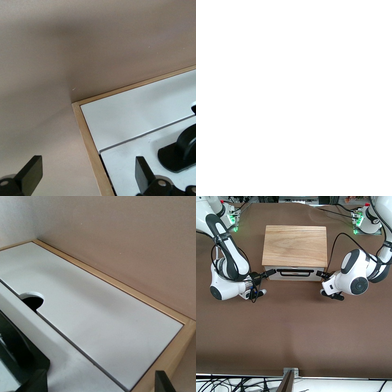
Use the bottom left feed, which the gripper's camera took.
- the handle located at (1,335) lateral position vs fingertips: Left by 8.4cm
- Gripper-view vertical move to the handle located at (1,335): Up
